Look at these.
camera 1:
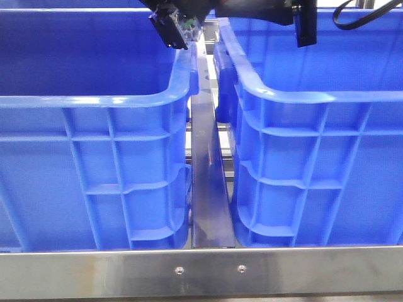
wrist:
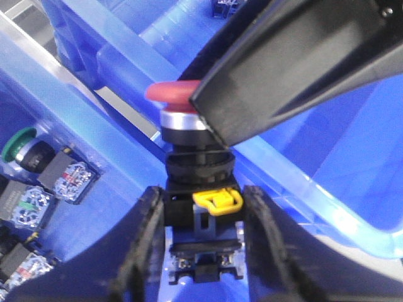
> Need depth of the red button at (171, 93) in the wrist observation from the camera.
Approximately 10.0 centimeters
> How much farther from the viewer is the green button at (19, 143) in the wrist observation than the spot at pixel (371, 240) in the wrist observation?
Approximately 10.3 centimeters
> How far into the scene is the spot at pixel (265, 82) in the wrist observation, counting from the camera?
Approximately 9.6 centimeters
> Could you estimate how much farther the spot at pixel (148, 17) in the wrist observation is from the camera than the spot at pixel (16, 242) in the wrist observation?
Approximately 12.1 centimeters
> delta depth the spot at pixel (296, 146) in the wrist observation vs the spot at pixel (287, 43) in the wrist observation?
Approximately 27.4 centimeters
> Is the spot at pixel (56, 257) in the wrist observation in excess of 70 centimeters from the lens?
No
